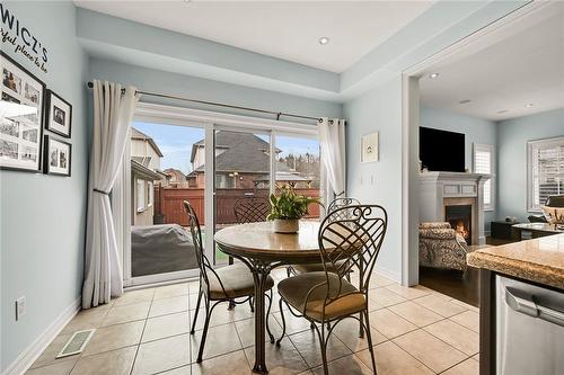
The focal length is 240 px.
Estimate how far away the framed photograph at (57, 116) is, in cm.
190.0
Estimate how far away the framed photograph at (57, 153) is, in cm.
189.7
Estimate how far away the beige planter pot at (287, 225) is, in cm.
188.9
